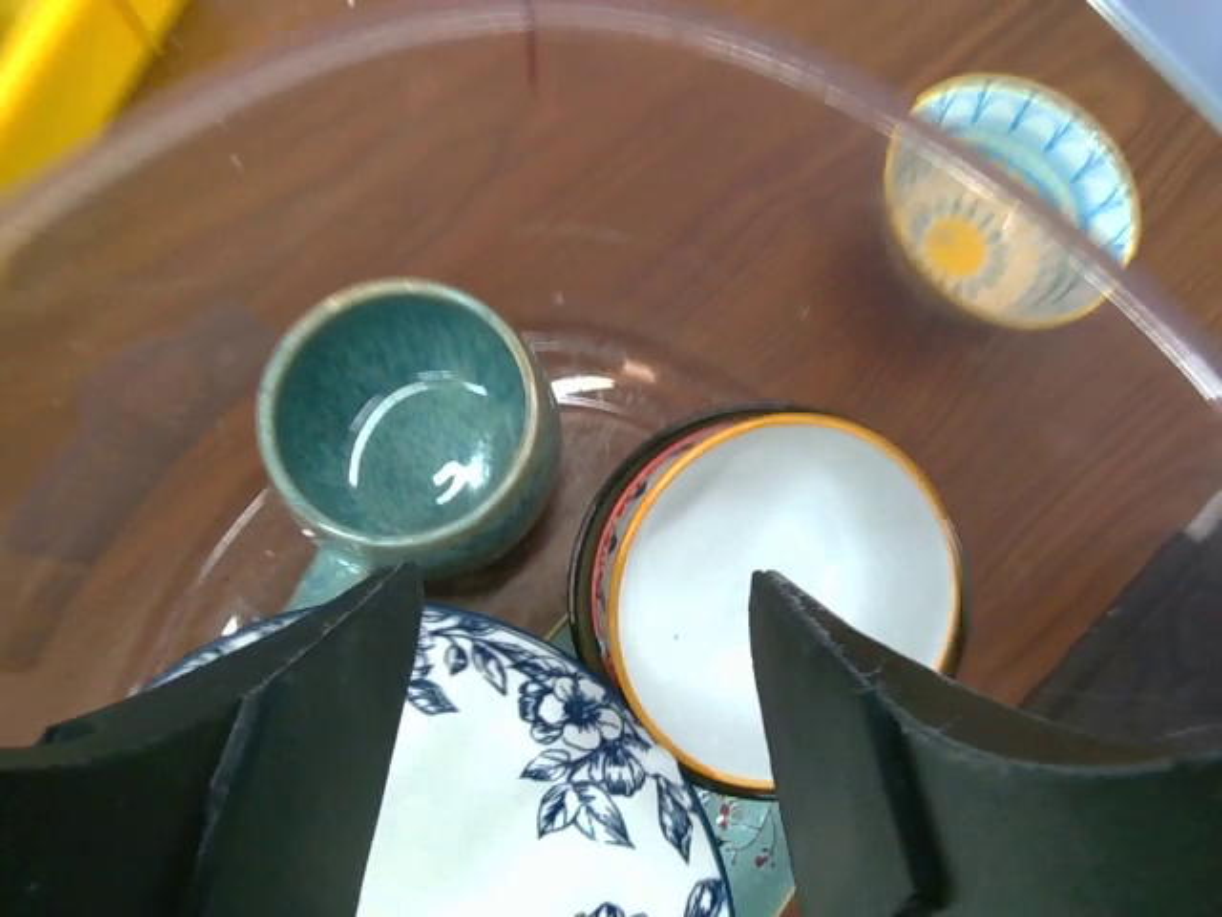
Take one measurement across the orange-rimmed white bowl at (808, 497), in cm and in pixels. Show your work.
Physical span ≈ 11.4 cm
Edges: (626, 695), (927, 479)
Span in the image = √((927 - 626)² + (695 - 479)²) = 370 px
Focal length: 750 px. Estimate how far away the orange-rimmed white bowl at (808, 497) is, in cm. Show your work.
Distance = focal length · physical span / span in the image = 750 · 11.4 / 370 = 23.1 cm
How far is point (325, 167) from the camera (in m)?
0.221
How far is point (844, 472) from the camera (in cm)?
23.5
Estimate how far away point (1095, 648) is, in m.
0.350
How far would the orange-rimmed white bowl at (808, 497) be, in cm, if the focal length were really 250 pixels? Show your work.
Distance = focal length · physical span / span in the image = 250 · 11.4 / 370 = 7.7 cm
